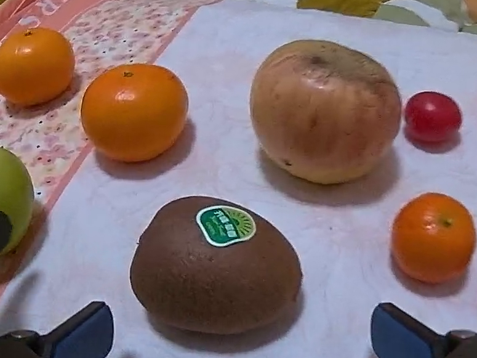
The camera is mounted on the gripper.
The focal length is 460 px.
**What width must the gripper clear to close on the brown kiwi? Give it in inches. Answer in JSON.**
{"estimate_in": 2.4}

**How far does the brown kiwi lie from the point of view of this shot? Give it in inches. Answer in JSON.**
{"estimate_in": 6.2}

